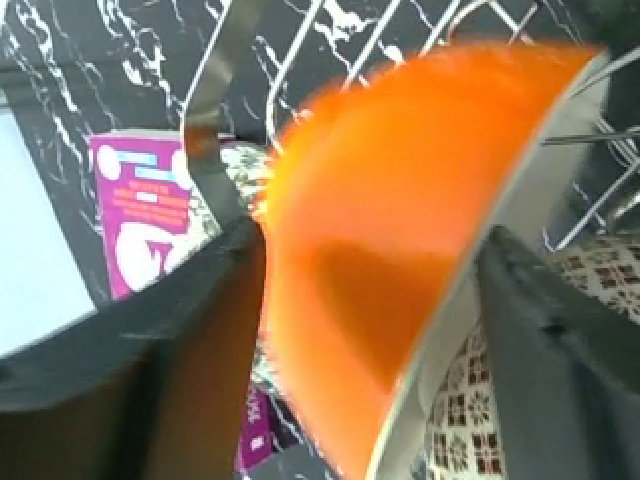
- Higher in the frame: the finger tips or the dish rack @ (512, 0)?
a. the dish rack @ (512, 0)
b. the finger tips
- a
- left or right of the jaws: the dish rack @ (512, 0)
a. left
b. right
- b
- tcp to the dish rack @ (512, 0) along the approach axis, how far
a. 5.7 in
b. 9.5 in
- a
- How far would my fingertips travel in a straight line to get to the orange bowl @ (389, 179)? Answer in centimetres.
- 1.3 cm
